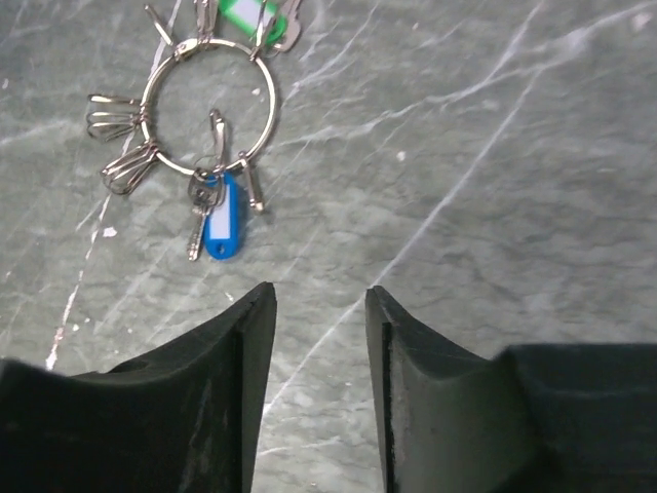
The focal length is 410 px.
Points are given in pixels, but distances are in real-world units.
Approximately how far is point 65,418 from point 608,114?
250mm

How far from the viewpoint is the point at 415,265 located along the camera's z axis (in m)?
0.21

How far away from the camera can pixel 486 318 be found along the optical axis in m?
0.20

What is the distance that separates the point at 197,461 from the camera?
0.07m

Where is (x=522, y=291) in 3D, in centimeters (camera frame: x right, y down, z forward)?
(9.4, 2.4, 20.4)

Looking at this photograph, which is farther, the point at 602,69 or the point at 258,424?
the point at 602,69

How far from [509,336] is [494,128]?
4.26 inches

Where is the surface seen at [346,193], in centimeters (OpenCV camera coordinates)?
(0.6, -2.7, 22.2)

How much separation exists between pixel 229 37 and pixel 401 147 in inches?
4.94

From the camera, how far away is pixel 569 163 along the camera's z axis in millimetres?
206

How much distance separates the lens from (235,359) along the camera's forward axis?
9.4cm

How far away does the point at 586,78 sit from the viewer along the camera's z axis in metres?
0.21

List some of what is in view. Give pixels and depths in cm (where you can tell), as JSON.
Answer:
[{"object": "keyring", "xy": [209, 102]}, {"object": "green key", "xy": [246, 19], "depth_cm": 23.8}, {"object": "blue key", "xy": [218, 227], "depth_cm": 22.4}]

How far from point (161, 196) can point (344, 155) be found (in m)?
0.11

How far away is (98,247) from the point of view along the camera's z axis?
0.24m

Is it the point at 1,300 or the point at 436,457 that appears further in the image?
the point at 1,300

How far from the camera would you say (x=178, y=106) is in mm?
242

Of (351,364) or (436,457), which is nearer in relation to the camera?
(436,457)
